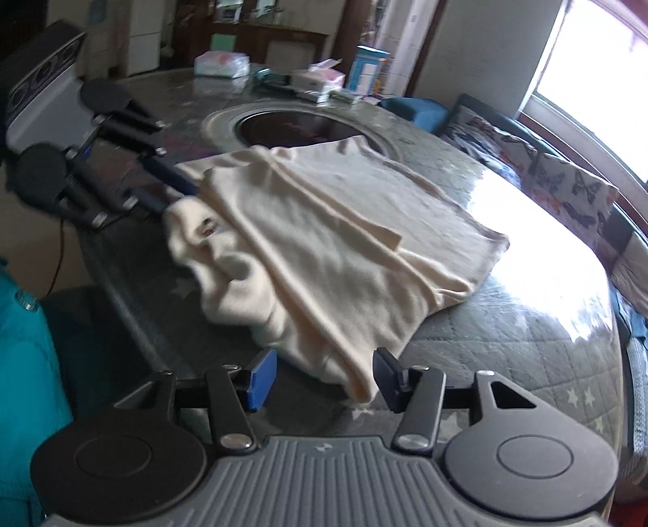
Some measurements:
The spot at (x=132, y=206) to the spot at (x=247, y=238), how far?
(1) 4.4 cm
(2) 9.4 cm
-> (2)
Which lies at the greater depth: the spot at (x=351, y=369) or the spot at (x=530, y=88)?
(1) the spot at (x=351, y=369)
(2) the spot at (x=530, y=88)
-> (2)
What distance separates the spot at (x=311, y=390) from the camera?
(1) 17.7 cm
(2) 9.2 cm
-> (1)
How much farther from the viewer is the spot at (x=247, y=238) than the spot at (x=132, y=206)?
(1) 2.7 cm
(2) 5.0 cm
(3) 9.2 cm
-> (2)
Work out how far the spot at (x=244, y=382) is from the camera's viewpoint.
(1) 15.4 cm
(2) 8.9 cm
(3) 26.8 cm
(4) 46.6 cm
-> (2)
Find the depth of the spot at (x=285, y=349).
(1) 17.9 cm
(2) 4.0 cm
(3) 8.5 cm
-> (1)
